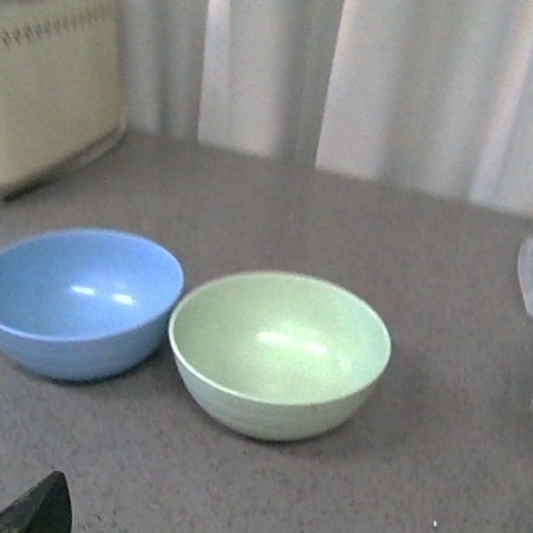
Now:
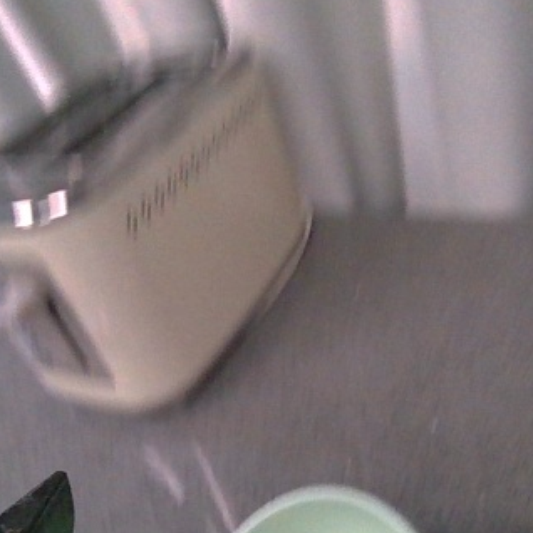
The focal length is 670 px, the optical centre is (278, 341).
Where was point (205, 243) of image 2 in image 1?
[47, 91]
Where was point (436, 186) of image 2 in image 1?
[219, 126]
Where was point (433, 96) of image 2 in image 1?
[228, 54]
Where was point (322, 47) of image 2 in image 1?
[160, 1]
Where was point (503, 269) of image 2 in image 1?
[252, 176]
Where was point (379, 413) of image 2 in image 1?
[151, 226]
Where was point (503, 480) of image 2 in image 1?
[224, 262]
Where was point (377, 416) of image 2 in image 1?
[149, 227]
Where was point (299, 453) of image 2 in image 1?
hidden
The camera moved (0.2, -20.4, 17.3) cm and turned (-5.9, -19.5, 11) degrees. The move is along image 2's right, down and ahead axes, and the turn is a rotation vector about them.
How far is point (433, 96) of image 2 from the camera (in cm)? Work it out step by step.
In image 1: (228, 54)
Lens distortion: small
With the camera's turn undone = (228, 54) rotated by (5.9, 19.5, -11) degrees = (396, -45)
Parallax in y = -45 - 96 = -141 px
Pixels from centre = -45 - 341 = -386 px
Depth = (focal length * move down - pixels from centre * move ahead) / parallax = (670 * (-20.4) - (-386) * 17.3) / (-141) = (-13668 - (-6677.8)) / (-141) = -6990.2 / (-141) = 49.6 cm
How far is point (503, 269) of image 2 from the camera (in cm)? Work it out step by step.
In image 1: (252, 176)
Lens distortion: small
With the camera's turn undone = (252, 176) rotated by (5.9, 19.5, -11) degrees = (447, 78)
Parallax in y = 78 - 269 = -191 px
Pixels from centre = 78 - 341 = -263 px
Depth = (focal length * move down - pixels from centre * move ahead) / parallax = (670 * (-20.4) - (-263) * 17.3) / (-191) = (-13668 - (-4549.9)) / (-191) = -9118.1 / (-191) = 47.7 cm
